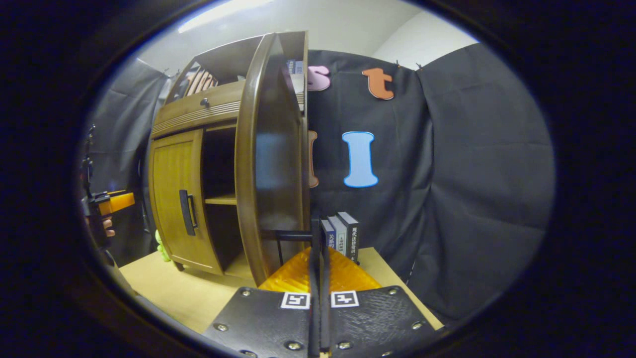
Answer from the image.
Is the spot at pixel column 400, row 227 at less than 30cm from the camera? no
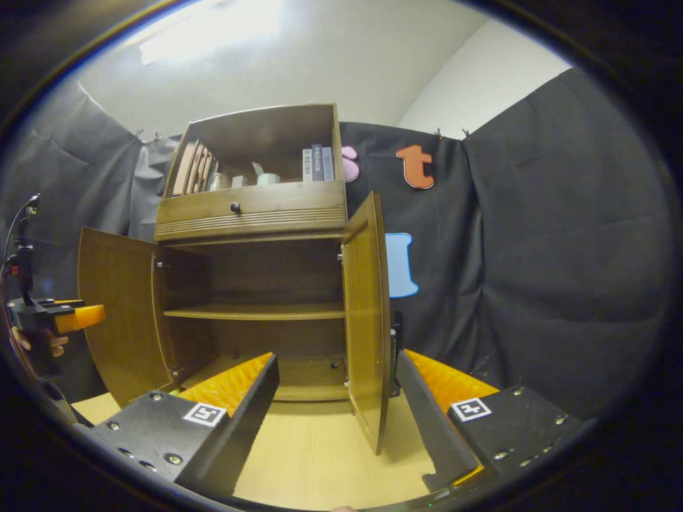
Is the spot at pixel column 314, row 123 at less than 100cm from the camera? yes
